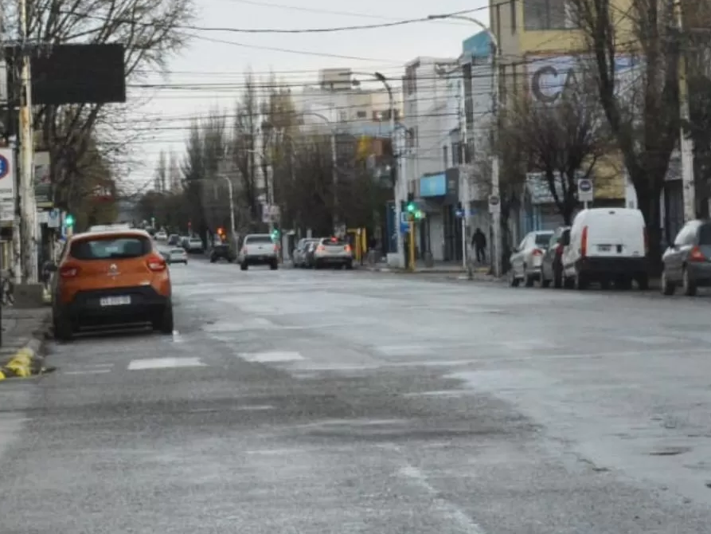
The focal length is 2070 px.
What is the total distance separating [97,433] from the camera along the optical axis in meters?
14.5

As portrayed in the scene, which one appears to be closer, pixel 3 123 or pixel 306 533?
pixel 306 533

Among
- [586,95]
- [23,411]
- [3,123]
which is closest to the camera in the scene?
[23,411]

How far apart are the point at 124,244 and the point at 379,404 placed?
1637 cm

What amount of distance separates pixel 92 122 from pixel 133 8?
586cm

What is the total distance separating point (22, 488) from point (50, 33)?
48213 mm

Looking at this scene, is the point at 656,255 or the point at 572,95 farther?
the point at 572,95

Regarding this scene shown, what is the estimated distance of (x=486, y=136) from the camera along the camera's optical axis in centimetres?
7792

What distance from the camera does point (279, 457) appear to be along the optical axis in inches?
484

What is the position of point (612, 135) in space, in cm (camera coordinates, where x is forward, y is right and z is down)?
(5842, 730, -372)

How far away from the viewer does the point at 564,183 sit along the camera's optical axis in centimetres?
6931

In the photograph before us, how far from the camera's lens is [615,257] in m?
49.0

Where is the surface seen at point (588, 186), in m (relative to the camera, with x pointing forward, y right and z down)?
(61.28, 6.94, -2.40)

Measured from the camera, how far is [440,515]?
9510mm

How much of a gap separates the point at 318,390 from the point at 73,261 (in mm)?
14557

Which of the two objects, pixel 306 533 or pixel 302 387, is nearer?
pixel 306 533

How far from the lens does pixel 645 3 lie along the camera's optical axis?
51763 mm

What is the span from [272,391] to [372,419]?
327 centimetres

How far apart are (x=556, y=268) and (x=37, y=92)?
14.7 m

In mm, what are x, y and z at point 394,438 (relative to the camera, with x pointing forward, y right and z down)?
(13171, 249, 1090)

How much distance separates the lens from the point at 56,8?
58221 mm

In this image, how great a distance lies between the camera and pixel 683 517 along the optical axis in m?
9.18

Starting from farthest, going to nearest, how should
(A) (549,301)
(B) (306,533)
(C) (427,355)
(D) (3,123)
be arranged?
1. (D) (3,123)
2. (A) (549,301)
3. (C) (427,355)
4. (B) (306,533)
